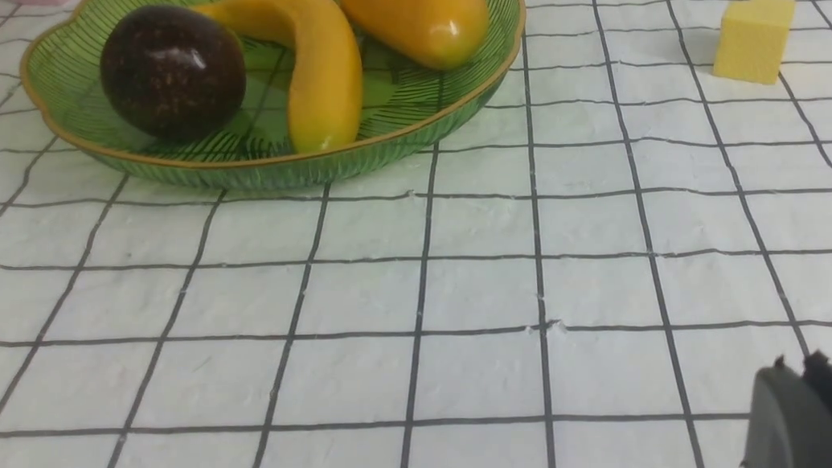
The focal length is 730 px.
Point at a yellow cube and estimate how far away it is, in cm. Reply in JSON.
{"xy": [754, 37], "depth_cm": 39.0}
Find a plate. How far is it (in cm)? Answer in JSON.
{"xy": [81, 71], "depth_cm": 38.4}
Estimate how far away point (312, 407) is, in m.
0.26
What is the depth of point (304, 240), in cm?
31.8
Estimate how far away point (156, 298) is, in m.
0.29
